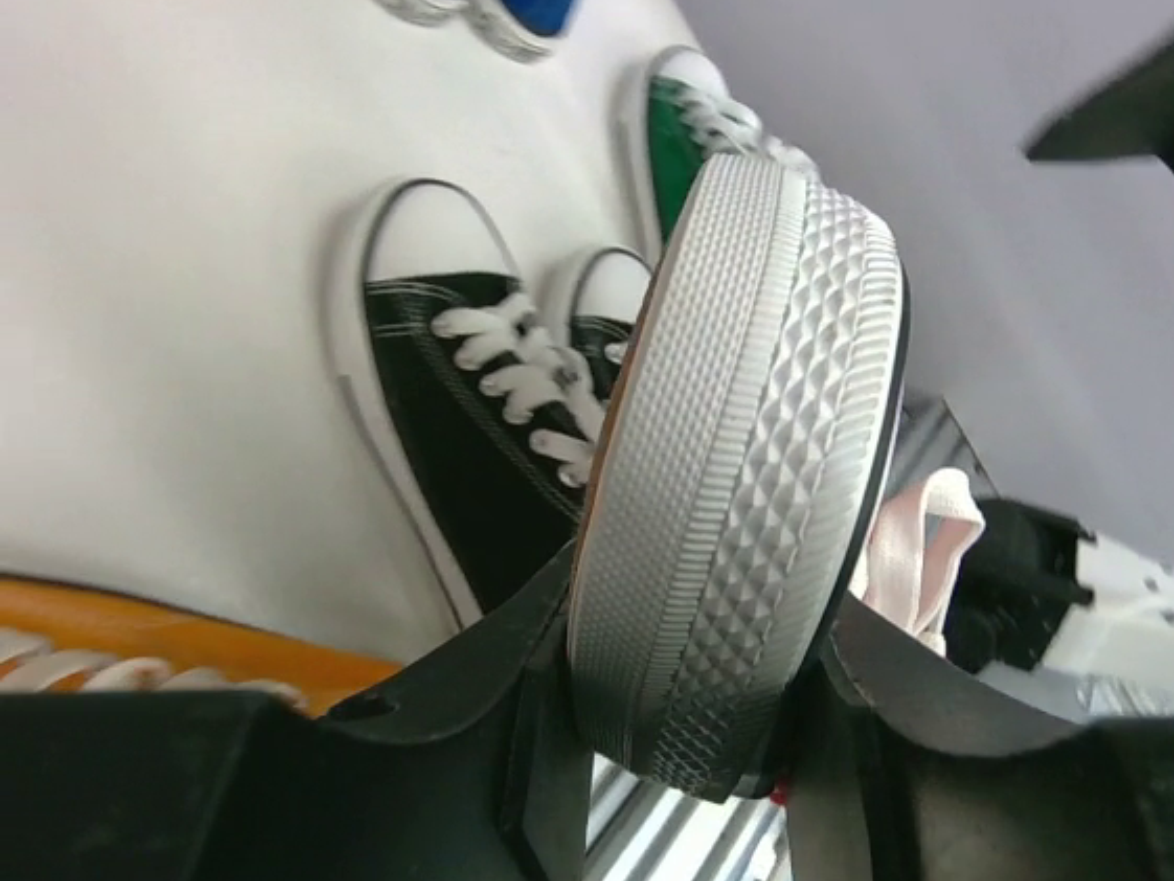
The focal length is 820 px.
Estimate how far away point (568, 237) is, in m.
0.473
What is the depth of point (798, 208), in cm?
8.1
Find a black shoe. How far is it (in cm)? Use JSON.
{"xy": [482, 417], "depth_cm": 32.5}
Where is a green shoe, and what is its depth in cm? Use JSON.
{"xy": [681, 114], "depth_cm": 52.3}
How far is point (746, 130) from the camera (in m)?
0.524
